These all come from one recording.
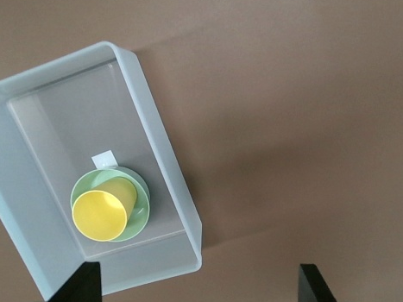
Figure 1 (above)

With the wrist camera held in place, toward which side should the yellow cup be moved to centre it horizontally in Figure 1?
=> right
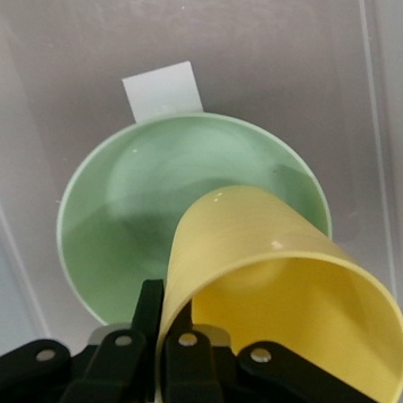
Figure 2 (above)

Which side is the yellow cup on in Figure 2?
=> right
